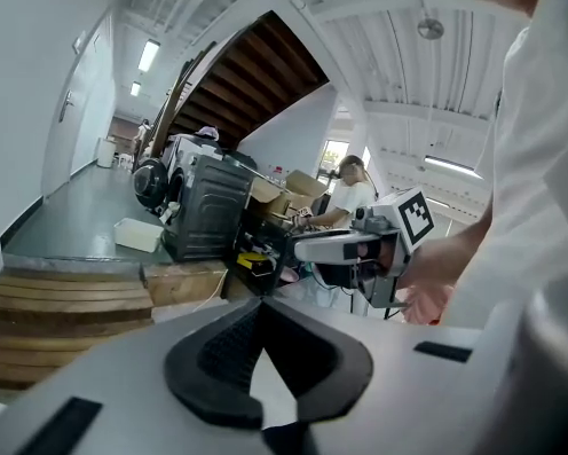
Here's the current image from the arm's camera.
What's nearer the camera in this picture, the surface at (164, 258) or the surface at (356, 106)? surface at (164, 258)
How far does the camera sit from the surface at (294, 183) (metres)? Digits only. 2.01
What's the depth to the surface at (312, 53) (metres)? Digits only. 1.36
